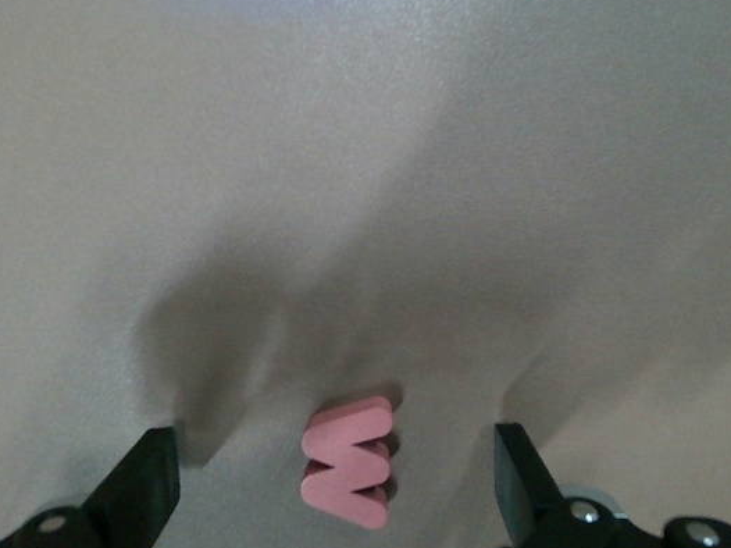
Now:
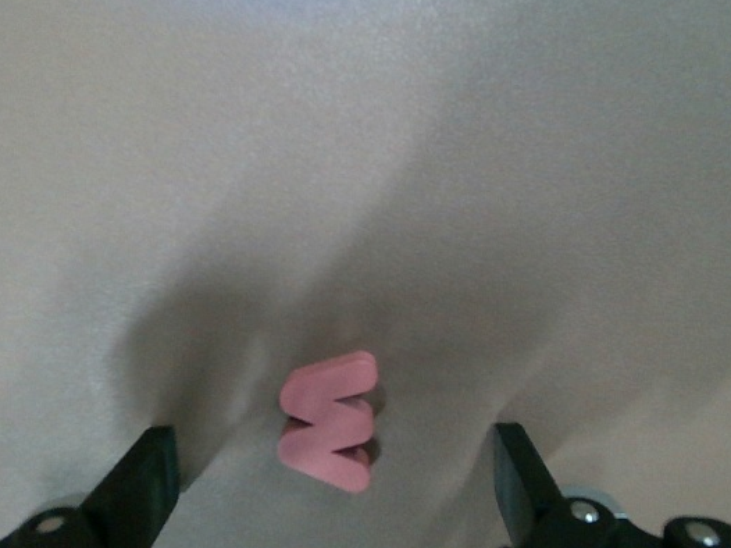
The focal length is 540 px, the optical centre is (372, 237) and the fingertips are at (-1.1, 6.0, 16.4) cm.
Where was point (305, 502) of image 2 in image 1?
[326, 537]
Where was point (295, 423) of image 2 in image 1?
[316, 465]
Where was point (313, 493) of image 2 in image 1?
[334, 528]
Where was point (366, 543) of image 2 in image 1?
out of view
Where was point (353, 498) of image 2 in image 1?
[372, 533]
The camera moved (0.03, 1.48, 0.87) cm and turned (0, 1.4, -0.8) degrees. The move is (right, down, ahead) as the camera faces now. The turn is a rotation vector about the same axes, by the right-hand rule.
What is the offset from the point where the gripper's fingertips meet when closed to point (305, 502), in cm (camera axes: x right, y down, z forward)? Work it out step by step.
Match in image 1: (326, 537)
Lens distortion: small
With the camera's turn undone = (326, 537) rotated by (0, -1.4, 0.8) degrees = (308, 537)
Parallax in y = 537 - 502 = 35 px
Pixels from centre = 537 - 237 = 300 px
Depth = (focal length * move down - pixels from centre * move ahead) / parallax = (540 * 1.48 - 300 * 0.87) / 35 = (799.2 - 261) / 35 = 538.2 / 35 = 15.4 cm
Right of the camera = (x - centre x) * depth / focal length = (305 - 372) * 15.4 / 540 = -1.9 cm
Down from the camera = (y - centre y) * depth / focal length = (502 - 237) * 15.4 / 540 = 7.6 cm
From the fingertips = (right, down, depth) - fingertips = (-1.9, 7.6, 15.4) - (-1.1, 6.0, 16.4) = (-0.8, 1.6, -1.0) cm
Between the fingers? maybe
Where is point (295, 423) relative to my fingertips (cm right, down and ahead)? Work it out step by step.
Match in image 1: (316, 465)
Lens distortion: small
With the camera's turn undone = (316, 465) rotated by (0, -1.4, 0.8) degrees = (299, 465)
Parallax in y = 465 - 423 = 42 px
Pixels from centre = 465 - 237 = 228 px
Depth = (focal length * move down - pixels from centre * move ahead) / parallax = (540 * 1.48 - 228 * 0.87) / 42 = (799.2 - 198.36) / 42 = 600.84 / 42 = 14.3 cm
Right of the camera = (x - centre x) * depth / focal length = (295 - 372) * 14.3 / 540 = -2.0 cm
Down from the camera = (y - centre y) * depth / focal length = (423 - 237) * 14.3 / 540 = 4.9 cm
From the fingertips = (right, down, depth) - fingertips = (-2.0, 4.9, 14.3) - (-1.1, 6.0, 16.4) = (-0.9, -1.1, -2.1) cm
Between the fingers? maybe
